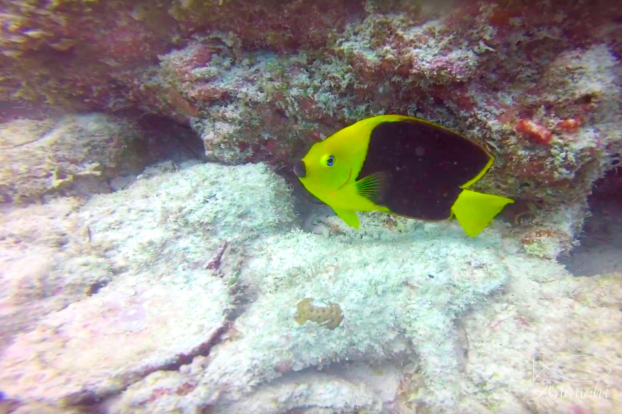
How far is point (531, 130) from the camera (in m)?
0.378
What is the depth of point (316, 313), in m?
0.408
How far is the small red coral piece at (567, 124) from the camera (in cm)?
36.9
